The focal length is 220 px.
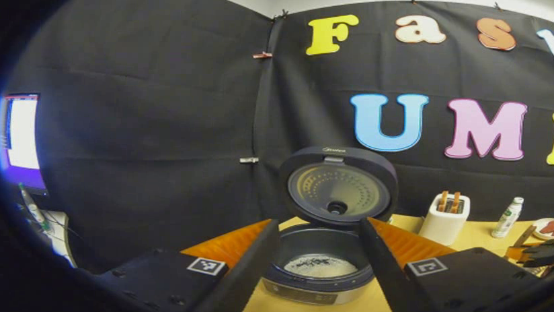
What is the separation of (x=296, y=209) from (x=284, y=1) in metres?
1.677

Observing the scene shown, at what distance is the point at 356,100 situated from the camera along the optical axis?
36.69 inches

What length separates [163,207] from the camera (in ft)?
3.212

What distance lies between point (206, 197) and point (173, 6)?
120.4 cm

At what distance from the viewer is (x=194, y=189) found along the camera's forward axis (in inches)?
43.83

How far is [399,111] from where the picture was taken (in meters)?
0.810

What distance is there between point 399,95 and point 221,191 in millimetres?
1111

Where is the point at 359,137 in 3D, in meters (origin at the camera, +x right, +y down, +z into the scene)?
(0.388, -0.095, 0.956)

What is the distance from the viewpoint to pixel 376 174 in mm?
342

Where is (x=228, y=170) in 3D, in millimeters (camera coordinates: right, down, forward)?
(-292, 102, 1254)

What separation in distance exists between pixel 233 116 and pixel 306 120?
429 millimetres

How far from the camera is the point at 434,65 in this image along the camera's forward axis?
65.8 centimetres

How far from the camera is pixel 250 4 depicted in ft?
4.057

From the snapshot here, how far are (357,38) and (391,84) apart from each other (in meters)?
0.346

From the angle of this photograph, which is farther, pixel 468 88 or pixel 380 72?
pixel 380 72

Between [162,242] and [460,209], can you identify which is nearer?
[460,209]

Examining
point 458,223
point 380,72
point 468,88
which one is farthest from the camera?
point 380,72

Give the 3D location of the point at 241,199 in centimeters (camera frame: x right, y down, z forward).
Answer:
(-23.4, 31.4, 135.0)

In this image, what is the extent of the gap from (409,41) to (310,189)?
2.890 ft

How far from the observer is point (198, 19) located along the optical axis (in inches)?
35.38

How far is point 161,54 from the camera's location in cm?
83.3

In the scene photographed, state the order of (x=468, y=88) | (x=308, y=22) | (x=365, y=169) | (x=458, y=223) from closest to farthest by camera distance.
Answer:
(x=365, y=169) → (x=458, y=223) → (x=468, y=88) → (x=308, y=22)
